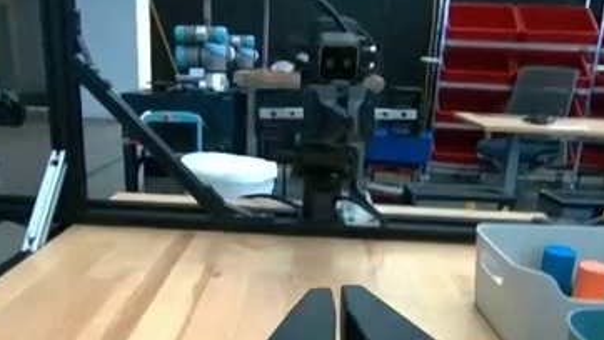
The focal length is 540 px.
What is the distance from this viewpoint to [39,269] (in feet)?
1.95

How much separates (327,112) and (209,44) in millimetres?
2309

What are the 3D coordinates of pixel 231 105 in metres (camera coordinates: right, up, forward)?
(-0.361, 0.318, 2.737)

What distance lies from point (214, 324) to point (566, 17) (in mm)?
4220

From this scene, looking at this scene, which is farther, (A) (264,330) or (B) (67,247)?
(B) (67,247)

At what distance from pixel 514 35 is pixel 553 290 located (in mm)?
3912

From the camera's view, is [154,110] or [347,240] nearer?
[347,240]

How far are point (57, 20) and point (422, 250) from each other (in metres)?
0.57

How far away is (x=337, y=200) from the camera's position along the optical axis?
2.527ft

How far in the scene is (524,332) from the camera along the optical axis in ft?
1.53

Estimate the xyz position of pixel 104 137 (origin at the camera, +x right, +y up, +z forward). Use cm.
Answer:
(-145.6, 23.5, 392.3)

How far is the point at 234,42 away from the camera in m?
3.03

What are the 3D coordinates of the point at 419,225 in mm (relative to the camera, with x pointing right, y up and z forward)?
(170, -82, 787)

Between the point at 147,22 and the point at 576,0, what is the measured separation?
3.41 m

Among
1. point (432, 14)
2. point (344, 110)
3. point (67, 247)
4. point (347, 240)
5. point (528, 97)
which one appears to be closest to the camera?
point (344, 110)

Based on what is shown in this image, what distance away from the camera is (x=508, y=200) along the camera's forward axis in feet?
8.24

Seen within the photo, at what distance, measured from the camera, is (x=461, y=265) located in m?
0.68

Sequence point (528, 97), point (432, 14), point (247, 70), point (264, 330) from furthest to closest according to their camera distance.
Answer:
point (432, 14) > point (528, 97) > point (247, 70) > point (264, 330)

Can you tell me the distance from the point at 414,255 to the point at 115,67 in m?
4.37

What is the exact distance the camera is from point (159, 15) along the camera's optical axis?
14.949 ft

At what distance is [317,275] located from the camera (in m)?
0.62

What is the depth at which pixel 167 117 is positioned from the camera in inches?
104.14

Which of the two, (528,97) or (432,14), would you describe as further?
(432,14)
